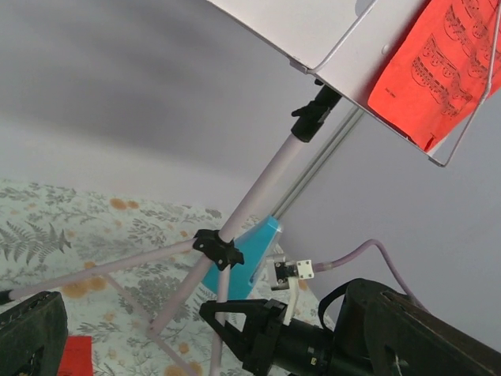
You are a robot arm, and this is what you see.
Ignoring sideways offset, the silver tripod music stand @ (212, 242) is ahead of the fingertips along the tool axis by 28.9 cm.
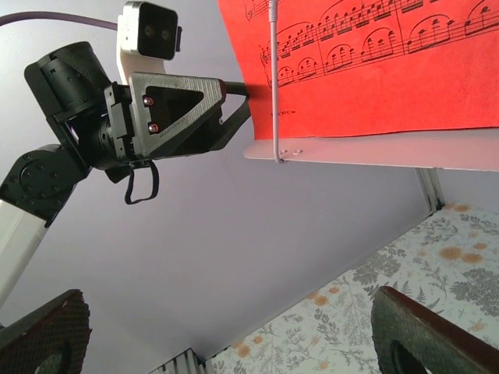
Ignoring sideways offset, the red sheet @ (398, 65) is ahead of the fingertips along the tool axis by 9.4 cm.
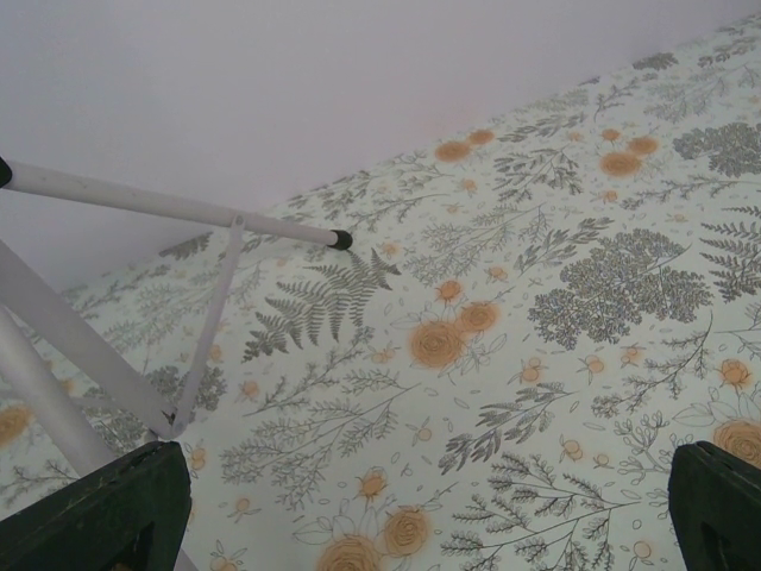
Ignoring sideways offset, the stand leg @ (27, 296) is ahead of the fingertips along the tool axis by 14.2 cm.
